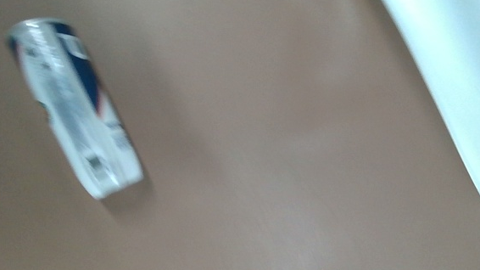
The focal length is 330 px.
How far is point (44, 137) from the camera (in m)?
0.44
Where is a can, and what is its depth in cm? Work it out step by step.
Location: (53, 59)
Opposite edges: (48, 117), (104, 89)
Apparent size = √((104 − 48)² + (117 − 89)²) = 63 px
Actual size ≈ 6.8 cm
Distance from the camera = focal length × actual size / apparent size = 330 × 6.8 / 63 = 35.6 cm
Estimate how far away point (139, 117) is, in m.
0.45
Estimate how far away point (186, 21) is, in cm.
45.6
